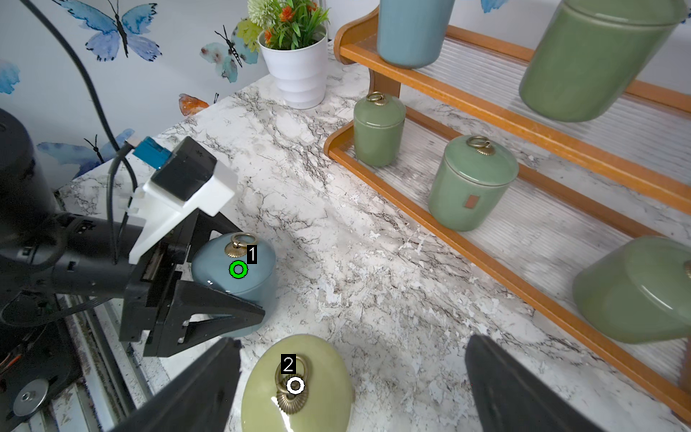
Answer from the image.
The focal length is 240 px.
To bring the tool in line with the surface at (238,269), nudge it left.
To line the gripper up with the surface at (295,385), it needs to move 3.6 cm left.
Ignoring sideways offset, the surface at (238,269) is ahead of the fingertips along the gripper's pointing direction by 10.8 cm.
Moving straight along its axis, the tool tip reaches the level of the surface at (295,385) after 3.6 cm.
